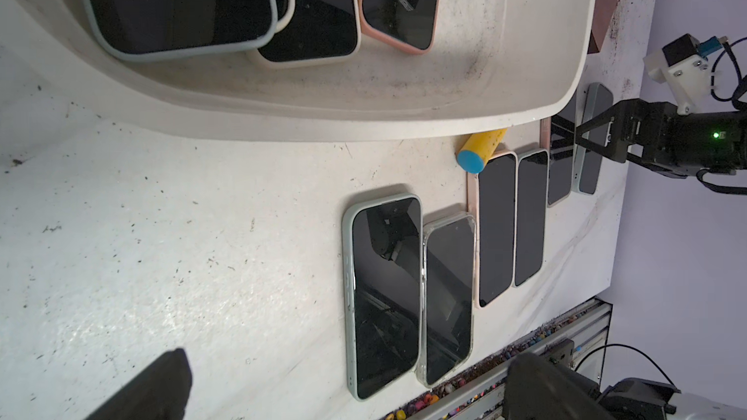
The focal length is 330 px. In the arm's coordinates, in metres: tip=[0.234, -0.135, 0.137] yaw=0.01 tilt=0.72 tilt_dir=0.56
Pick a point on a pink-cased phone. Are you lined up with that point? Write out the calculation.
Pink-cased phone: at (368, 29)
Going straight down, the gripper lands at: (224, 255)
Gap right in the picture ≈ 0.096 m
Gap up in the picture ≈ 0.131 m
Picture right, in the arm's axes = (cos(yaw), sin(yaw)) = (cos(0.01), sin(0.01)) = (1.000, 0.010)
Picture up, in the arm's axes = (-sin(yaw), cos(yaw)) = (-0.010, 1.000)
Move = gap right × picture right + gap up × picture up = 0.096 × (1.000, 0.010) + 0.131 × (-0.010, 1.000) = (0.095, 0.132) m
Goal = tip + move = (0.234, -0.135) + (0.095, 0.132) = (0.329, -0.003) m
Distance to move = √(0.095² + 0.132²) = 0.163 m
Lined up (within 0.02 m)? 0.163 ≥ 0.02, so no
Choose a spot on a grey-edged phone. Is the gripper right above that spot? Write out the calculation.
Grey-edged phone: at (533, 161)
Going straight down, the gripper lands at: (224, 255)
Gap right in the picture ≈ 0.348 m
Gap up in the picture ≈ 0.040 m
Picture right, in the arm's axes = (cos(yaw), sin(yaw)) = (cos(0.01), sin(0.01)) = (1.000, 0.010)
Picture up, in the arm's axes = (-sin(yaw), cos(yaw)) = (-0.010, 1.000)
Move = gap right × picture right + gap up × picture up = 0.348 × (1.000, 0.010) + 0.040 × (-0.010, 1.000) = (0.348, 0.043) m
Goal = tip + move = (0.234, -0.135) + (0.348, 0.043) = (0.582, -0.092) m
Distance to move = √(0.348² + 0.043²) = 0.351 m
Lined up (within 0.02 m)? 0.351 ≥ 0.02, so no
